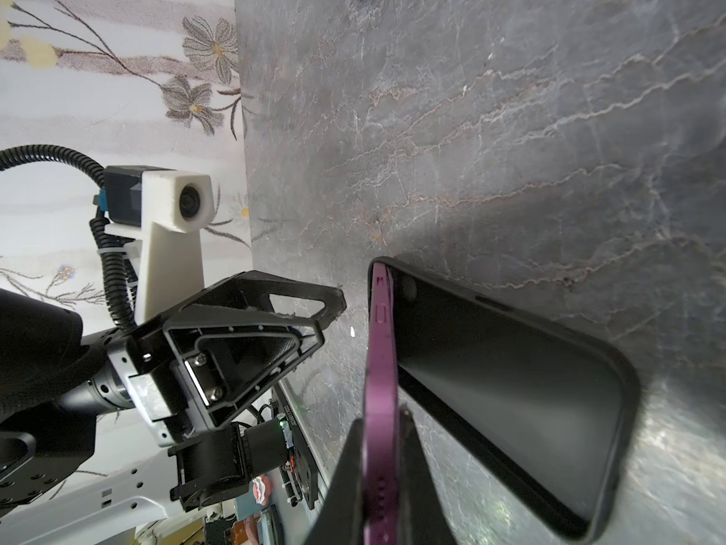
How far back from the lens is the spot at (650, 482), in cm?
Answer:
9 cm.
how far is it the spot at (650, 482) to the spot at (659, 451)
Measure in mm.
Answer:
11 mm.
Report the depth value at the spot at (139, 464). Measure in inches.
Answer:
17 in.
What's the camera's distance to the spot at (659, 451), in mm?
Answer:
90 mm.
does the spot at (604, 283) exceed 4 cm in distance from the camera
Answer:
Yes.
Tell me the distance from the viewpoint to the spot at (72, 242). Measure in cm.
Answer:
57 cm.
